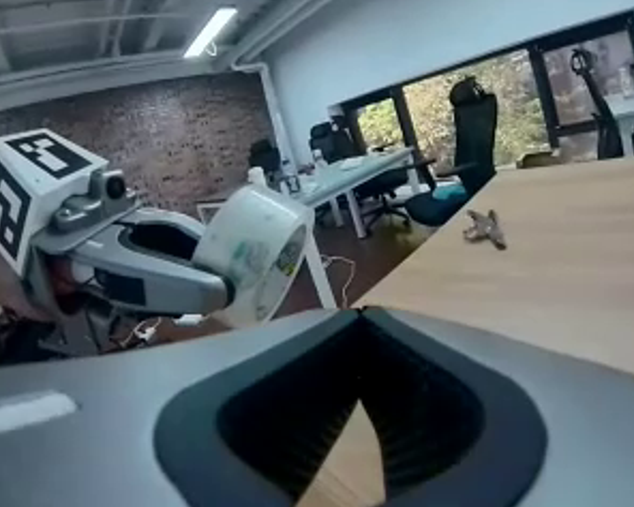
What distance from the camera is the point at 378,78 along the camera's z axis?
10.247 feet

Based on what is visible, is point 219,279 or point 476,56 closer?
point 219,279

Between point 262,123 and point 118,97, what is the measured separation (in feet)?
6.771

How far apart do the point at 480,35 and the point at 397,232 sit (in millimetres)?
1925

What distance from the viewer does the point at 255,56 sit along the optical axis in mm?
4142

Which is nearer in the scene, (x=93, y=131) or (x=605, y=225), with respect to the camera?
(x=605, y=225)

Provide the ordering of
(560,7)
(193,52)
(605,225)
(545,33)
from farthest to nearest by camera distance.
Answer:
(193,52) → (545,33) → (560,7) → (605,225)

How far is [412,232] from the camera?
2626 millimetres

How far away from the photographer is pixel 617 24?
1.399 metres

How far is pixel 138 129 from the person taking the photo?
3730 mm

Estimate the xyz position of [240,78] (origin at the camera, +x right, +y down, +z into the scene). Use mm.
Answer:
(-1218, -2548, 4343)

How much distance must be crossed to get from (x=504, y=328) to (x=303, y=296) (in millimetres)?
1910

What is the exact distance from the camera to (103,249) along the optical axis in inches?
7.37

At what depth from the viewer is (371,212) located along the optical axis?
306.0 centimetres

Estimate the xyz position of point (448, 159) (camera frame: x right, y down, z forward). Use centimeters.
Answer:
(140.7, -96.0, 316.8)

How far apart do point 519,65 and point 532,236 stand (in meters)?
2.651

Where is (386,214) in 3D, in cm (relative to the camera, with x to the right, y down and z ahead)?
(69.4, -37.0, 320.3)

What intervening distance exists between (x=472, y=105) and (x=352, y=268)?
1.402m

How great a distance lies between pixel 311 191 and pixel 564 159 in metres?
2.377

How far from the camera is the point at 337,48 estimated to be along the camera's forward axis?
328.5cm

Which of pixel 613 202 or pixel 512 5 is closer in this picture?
pixel 613 202

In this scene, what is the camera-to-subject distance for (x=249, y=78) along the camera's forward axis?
4.411 meters

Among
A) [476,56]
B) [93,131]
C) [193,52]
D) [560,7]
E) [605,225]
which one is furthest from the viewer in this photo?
[93,131]
